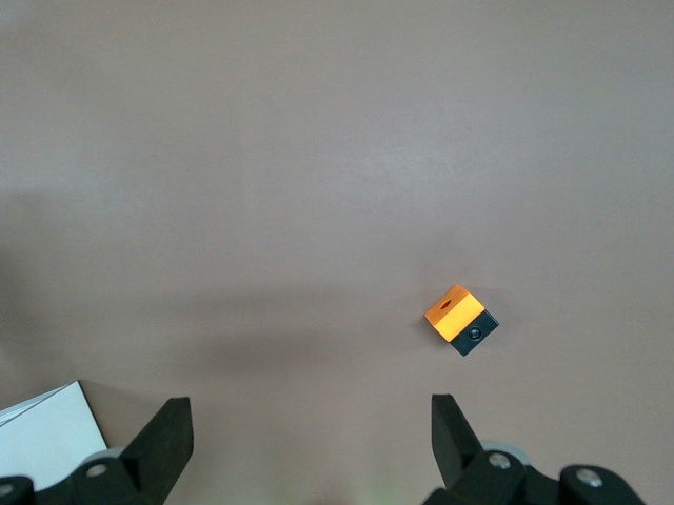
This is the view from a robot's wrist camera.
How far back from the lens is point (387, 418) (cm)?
67cm.
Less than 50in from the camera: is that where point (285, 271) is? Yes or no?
Yes.
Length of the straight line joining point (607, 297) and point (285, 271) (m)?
0.52m.
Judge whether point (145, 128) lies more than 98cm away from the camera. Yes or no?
No.
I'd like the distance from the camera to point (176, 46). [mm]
619mm.
